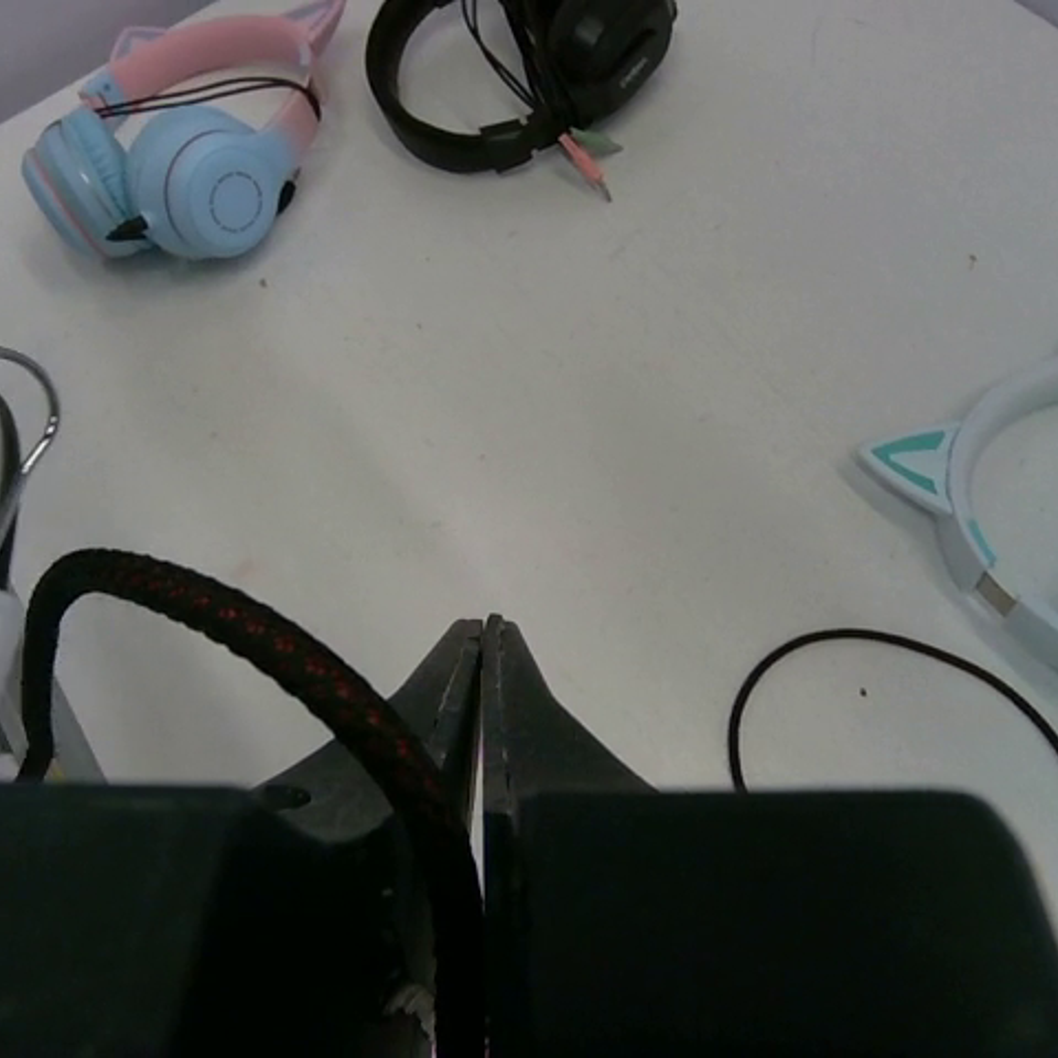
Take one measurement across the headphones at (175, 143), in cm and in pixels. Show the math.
Physical span ≈ 16.6 cm
Edges: (23, 166), (318, 122)
Apparent span = √((318 - 23)² + (166 - 122)²) = 298 px
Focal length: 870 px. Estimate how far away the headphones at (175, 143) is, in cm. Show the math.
Distance = focal length · physical span / apparent span = 870 · 16.6 / 298 = 48.5 cm
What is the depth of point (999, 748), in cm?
38.0
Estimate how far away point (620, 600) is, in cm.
42.4
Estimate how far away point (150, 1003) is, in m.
0.029
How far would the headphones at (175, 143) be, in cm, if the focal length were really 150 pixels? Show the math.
Distance = focal length · physical span / apparent span = 150 · 16.6 / 298 = 8.4 cm
